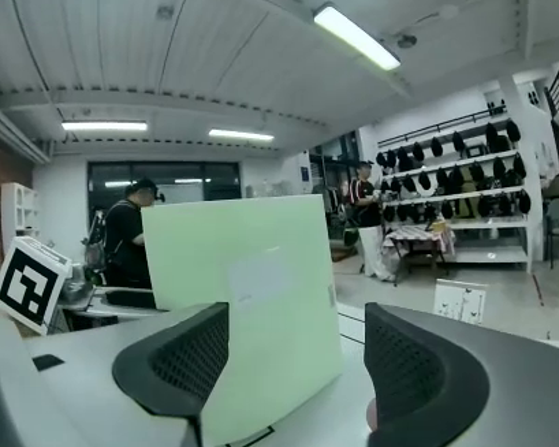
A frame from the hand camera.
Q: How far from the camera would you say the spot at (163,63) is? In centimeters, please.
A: 178.8
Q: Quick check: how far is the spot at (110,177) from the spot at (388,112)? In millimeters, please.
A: 5879
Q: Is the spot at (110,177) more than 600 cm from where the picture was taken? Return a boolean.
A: false
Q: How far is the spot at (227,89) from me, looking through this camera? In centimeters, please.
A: 254.9
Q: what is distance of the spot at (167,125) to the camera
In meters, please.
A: 3.307
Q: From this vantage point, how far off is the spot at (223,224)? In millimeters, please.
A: 231
